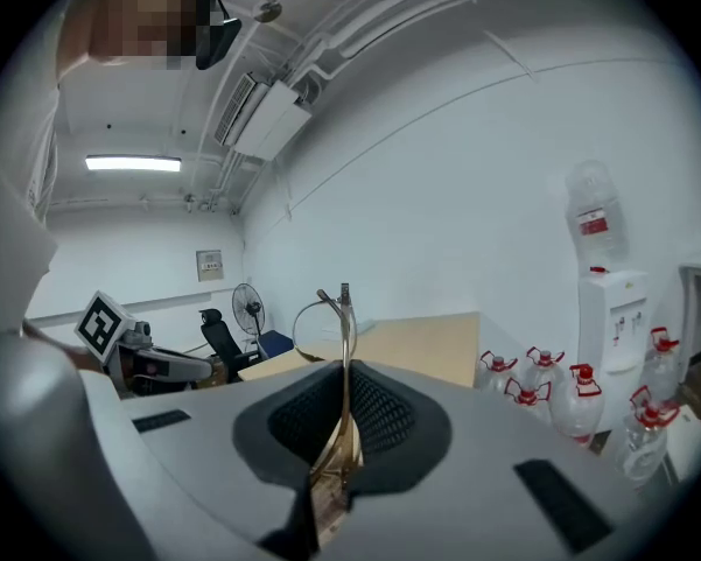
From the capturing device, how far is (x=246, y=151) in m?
1.607

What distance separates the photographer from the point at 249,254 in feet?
10.031

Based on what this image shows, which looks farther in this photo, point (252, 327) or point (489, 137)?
point (252, 327)

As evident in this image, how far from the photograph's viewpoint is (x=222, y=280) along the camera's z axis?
2814mm

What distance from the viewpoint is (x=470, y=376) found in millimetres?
404

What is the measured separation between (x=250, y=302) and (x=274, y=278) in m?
0.536

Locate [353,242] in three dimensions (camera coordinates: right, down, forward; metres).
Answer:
(0.030, -0.327, 1.467)

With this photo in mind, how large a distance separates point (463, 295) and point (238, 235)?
12.463 ft

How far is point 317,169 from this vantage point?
166.6 centimetres

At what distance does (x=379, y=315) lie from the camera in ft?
4.531

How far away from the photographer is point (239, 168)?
6.954 feet

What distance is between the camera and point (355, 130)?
1.310m

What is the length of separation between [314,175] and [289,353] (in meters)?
1.738

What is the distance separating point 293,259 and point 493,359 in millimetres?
2101

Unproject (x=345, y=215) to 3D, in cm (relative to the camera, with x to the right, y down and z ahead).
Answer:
(-4.2, -57.7, 149.1)

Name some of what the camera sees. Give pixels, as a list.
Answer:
- glasses (344, 321)

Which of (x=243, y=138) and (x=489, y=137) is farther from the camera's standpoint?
(x=243, y=138)

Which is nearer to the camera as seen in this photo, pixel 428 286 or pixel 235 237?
pixel 428 286
